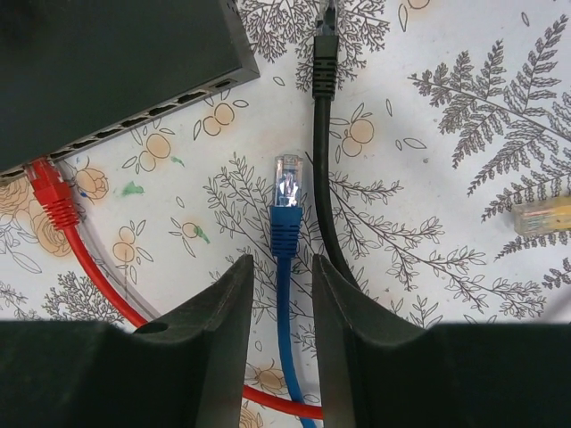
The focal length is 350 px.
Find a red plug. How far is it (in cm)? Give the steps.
Location: (52, 192)
Endpoints: (32, 161), (74, 226)
Span in pixels = sqrt((74 - 32)**2 + (226 - 161)**2) = 77 px
True span ~ 3.5 cm
Depth = focal length * true span / span in pixels = 350 * 3.5 / 77 = 15.9 cm
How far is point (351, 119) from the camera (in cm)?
14.6
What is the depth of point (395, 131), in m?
0.14
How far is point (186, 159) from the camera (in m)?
0.17
